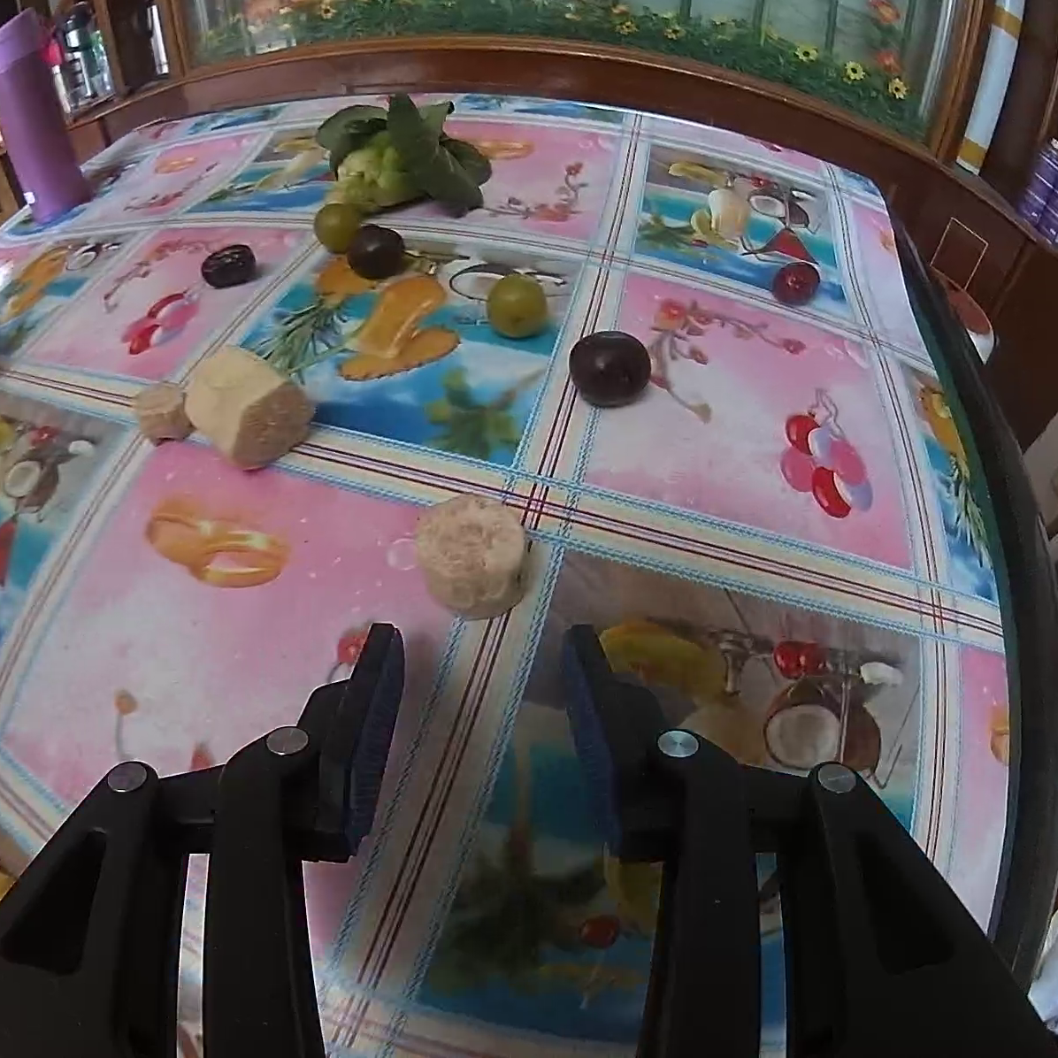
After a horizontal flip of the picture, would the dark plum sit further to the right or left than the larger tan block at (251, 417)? Left
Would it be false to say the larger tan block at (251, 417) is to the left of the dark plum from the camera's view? No
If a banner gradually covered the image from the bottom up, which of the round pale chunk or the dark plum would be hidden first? The round pale chunk
